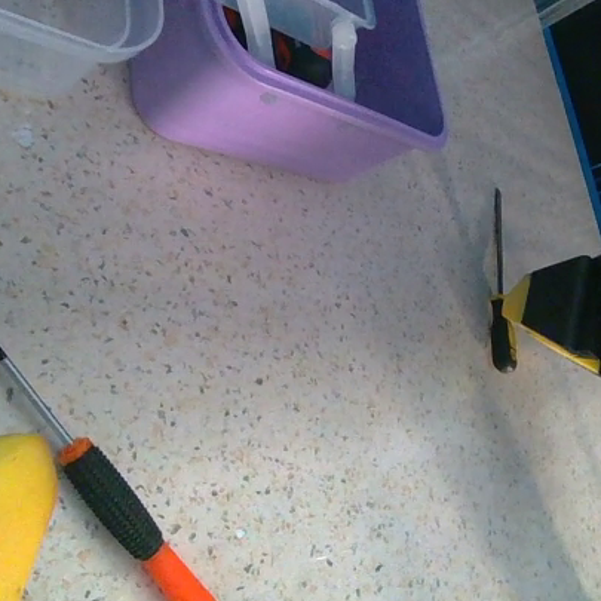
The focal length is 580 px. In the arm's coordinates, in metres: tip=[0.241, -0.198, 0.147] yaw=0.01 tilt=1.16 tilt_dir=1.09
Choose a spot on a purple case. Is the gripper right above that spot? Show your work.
Purple case: at (204, 94)
Spot straight below the gripper: (17, 504)
Error right in the picture ≈ 0.017 m
Error up in the picture ≈ 0.148 m
Picture right, in the arm's axes = (cos(yaw), sin(yaw)) = (cos(0.01), sin(0.01)) = (1.000, 0.010)
Picture up, in the arm's axes = (-sin(yaw), cos(yaw)) = (-0.010, 1.000)
Move = error right × picture right + error up × picture up = 0.017 × (1.000, 0.010) + 0.148 × (-0.010, 1.000) = (0.016, 0.148) m
Target = tip + move = (0.241, -0.198) + (0.016, 0.148) = (0.257, -0.050) m
Distance to move = √(0.016² + 0.148²) = 0.149 m
Lined up (within 0.02 m)? 0.149 ≥ 0.02, so no
